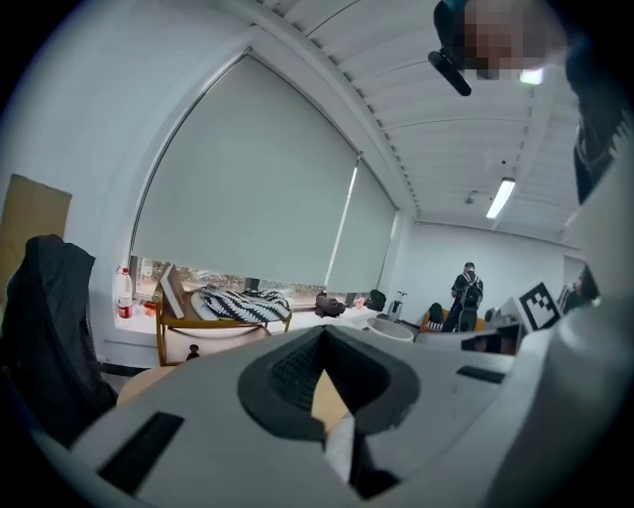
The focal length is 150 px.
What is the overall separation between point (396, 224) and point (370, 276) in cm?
132.5

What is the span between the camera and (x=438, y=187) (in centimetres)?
221.0

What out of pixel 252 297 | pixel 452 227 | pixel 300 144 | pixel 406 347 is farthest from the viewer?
pixel 452 227

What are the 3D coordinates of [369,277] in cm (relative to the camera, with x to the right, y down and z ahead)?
(86.2, 42.8, 254.4)

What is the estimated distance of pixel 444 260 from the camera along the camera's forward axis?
2.898 meters

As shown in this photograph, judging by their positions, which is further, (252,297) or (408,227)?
(408,227)

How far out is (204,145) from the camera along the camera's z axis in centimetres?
70.4

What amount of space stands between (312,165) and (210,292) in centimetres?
133.6

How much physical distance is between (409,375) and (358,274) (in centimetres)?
228.4

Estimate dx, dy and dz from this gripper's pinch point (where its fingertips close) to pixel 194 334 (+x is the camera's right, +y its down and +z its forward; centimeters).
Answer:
(-72.1, 41.3, 52.9)

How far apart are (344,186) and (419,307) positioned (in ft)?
10.409

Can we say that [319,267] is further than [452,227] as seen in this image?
No

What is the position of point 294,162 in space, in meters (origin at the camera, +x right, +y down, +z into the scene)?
(-0.222, -0.797, 1.185)

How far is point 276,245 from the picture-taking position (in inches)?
48.07

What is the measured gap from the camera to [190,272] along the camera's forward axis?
3.620ft

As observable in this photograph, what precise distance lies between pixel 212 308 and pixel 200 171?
838mm

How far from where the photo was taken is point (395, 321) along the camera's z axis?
9.732ft

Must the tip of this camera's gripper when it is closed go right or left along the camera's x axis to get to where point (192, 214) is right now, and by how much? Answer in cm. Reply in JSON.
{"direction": "left", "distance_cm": 81.0}

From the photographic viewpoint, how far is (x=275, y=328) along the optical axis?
112.4 cm

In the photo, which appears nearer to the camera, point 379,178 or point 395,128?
point 395,128

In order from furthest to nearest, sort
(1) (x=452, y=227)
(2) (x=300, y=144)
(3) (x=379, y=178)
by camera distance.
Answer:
1. (1) (x=452, y=227)
2. (3) (x=379, y=178)
3. (2) (x=300, y=144)

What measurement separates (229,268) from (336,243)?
1161mm

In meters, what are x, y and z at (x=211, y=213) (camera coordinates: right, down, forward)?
(-0.713, -0.258, 0.840)

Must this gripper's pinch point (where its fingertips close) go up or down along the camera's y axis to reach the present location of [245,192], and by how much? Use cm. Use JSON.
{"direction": "up", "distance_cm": 48.6}

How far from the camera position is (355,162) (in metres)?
1.760

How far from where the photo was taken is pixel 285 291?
179.3 centimetres

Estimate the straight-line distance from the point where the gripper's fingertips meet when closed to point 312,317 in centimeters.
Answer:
159.6
